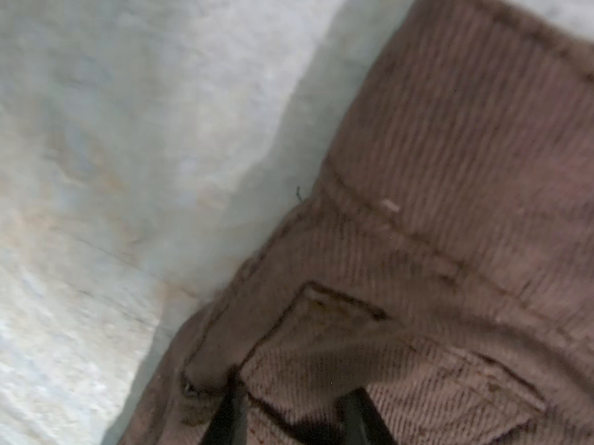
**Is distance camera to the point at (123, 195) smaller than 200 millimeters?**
Yes

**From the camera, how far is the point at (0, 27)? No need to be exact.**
81 millimeters

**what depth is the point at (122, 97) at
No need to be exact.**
81 millimeters

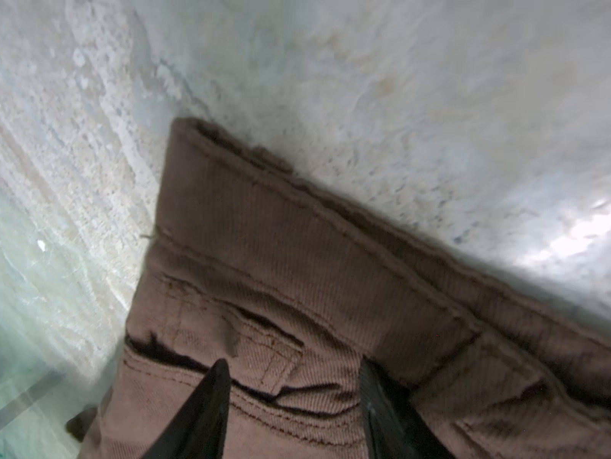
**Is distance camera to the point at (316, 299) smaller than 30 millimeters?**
No

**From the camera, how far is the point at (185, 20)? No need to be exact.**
74 millimeters

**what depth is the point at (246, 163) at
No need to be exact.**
77 millimeters

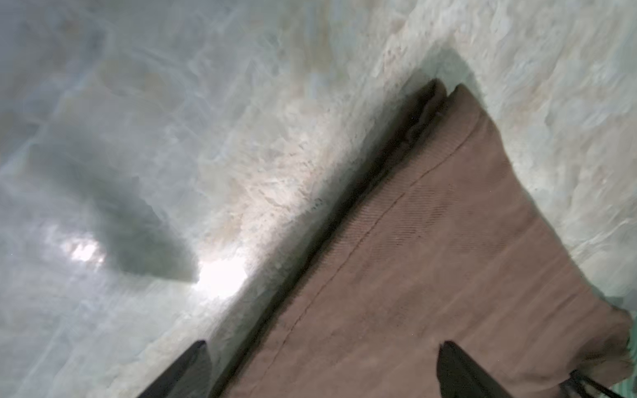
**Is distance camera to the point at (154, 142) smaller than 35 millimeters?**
No

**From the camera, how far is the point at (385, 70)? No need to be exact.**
106 millimeters

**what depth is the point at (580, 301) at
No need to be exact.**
326 millimeters

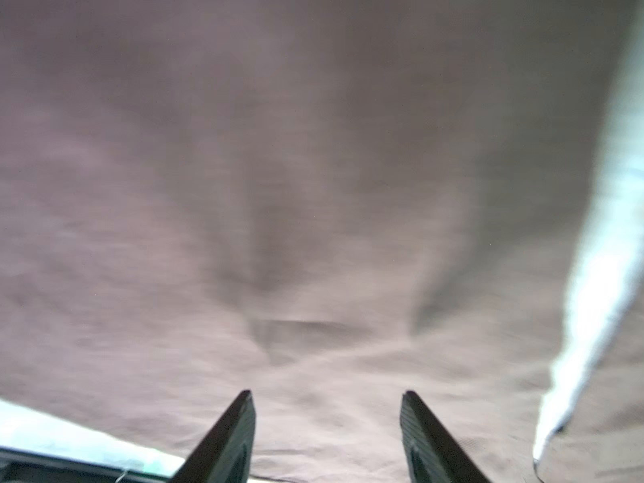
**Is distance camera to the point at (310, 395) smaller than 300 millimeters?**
Yes

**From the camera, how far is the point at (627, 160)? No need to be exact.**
62 millimeters

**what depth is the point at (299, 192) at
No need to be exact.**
65 millimeters

